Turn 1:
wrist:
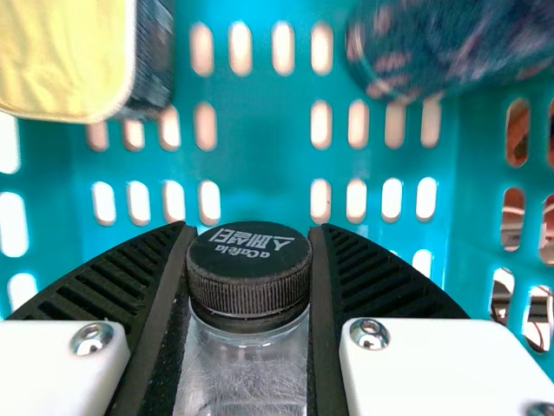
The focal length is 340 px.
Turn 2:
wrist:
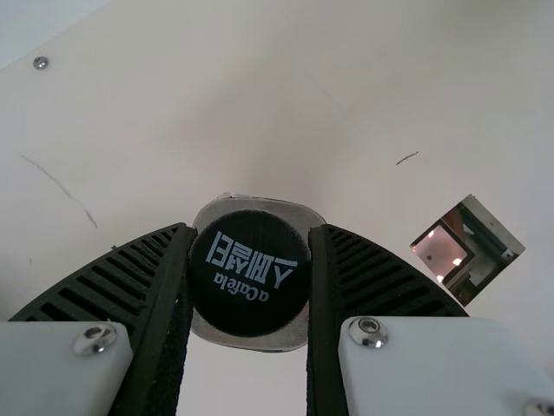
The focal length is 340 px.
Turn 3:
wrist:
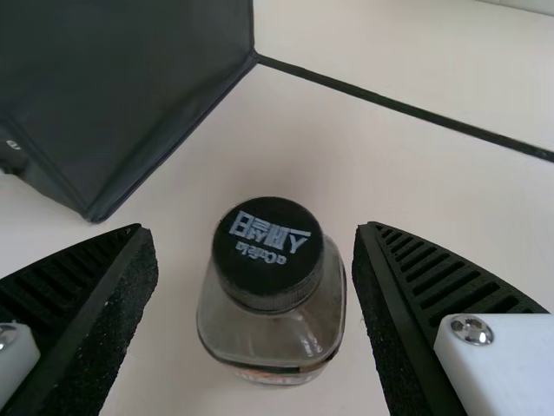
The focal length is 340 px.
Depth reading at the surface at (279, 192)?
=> 32.5 centimeters.
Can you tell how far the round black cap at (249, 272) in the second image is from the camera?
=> 10.3 centimeters.
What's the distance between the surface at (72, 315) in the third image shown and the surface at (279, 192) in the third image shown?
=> 25.5 centimeters.
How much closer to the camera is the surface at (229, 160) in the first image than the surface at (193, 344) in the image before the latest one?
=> 9.3 centimeters.
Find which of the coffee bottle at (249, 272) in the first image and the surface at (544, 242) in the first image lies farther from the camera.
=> The surface at (544, 242) in the first image.
